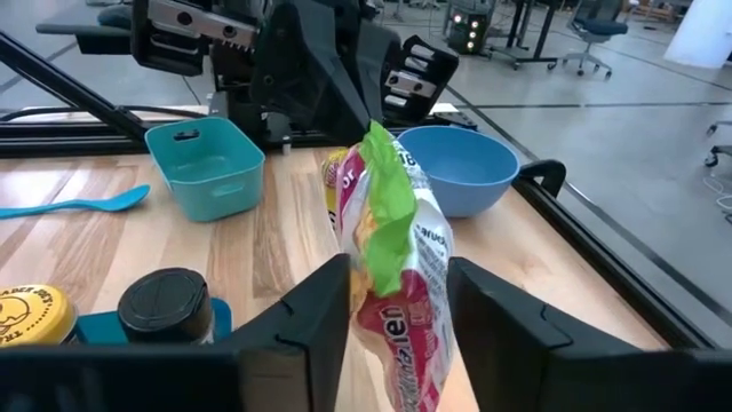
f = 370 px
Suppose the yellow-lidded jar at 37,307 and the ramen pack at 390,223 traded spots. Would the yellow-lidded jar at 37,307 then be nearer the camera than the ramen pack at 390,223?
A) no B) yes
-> B) yes
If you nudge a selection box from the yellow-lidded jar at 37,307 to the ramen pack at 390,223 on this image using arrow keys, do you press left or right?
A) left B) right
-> B) right
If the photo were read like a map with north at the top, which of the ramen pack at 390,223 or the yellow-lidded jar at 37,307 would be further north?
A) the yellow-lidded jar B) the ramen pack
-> B) the ramen pack
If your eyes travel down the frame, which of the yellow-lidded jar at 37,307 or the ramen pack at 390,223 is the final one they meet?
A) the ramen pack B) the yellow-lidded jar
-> B) the yellow-lidded jar
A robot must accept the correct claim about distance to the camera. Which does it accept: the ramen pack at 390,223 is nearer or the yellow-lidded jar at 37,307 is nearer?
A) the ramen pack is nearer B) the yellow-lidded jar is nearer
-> A) the ramen pack is nearer
